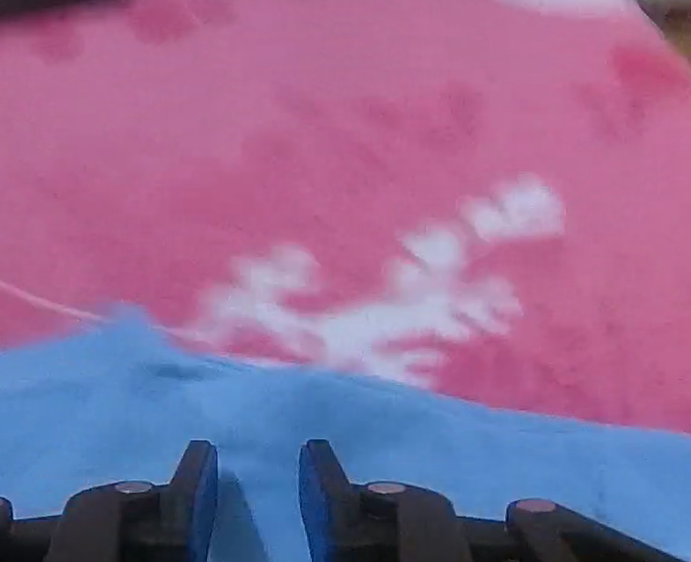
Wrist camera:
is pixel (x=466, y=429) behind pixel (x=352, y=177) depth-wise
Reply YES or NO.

NO

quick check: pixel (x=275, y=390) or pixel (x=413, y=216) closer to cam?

pixel (x=275, y=390)

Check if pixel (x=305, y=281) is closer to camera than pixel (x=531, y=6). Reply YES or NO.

YES

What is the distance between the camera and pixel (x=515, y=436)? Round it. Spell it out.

six inches

